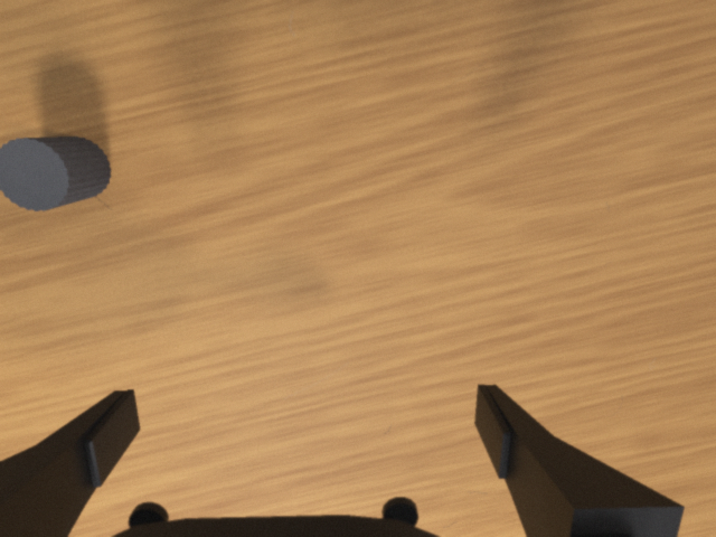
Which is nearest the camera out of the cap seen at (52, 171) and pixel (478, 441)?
the cap seen at (52, 171)
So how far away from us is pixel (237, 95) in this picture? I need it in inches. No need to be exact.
6 in
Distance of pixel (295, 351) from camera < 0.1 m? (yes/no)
no
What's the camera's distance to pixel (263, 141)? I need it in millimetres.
166 mm
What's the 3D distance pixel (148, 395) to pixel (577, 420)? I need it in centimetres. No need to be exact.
19 cm
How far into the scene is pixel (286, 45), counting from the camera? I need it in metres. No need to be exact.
0.16 m
